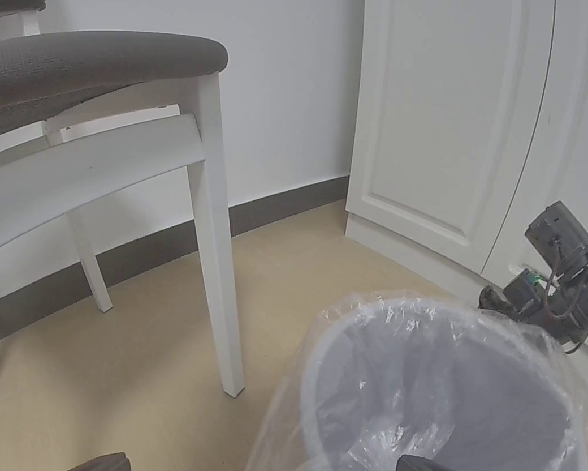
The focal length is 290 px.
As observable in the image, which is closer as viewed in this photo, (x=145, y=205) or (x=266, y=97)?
(x=145, y=205)

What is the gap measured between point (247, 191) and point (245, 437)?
67.0cm

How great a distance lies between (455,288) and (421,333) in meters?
0.502

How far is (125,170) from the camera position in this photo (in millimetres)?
178

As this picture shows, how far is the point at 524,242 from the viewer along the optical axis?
52.0 centimetres

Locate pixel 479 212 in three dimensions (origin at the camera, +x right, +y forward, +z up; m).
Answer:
(0.390, 0.586, 0.067)

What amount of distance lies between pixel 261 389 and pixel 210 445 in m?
0.123

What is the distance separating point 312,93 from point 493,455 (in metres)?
0.955

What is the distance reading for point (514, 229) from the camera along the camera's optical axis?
53.4 centimetres

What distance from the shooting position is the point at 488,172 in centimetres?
55.0

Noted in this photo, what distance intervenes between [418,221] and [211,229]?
0.573m

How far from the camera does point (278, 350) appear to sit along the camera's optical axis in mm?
495

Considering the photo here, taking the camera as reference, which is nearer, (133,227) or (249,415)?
(249,415)

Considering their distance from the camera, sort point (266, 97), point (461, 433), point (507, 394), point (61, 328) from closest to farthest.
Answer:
point (507, 394) → point (461, 433) → point (61, 328) → point (266, 97)

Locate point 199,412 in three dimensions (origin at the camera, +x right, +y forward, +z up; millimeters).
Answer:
(-140, 365, -259)

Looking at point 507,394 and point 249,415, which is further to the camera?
point 249,415

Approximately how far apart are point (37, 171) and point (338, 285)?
24.87 inches

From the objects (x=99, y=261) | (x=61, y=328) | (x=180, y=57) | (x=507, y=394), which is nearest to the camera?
(x=180, y=57)

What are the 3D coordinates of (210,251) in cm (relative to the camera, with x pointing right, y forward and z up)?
(-8.2, 28.3, -1.3)

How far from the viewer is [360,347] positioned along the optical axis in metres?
0.232

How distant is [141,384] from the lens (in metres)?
0.398

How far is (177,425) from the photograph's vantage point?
1.118ft

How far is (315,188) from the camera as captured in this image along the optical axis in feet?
3.501
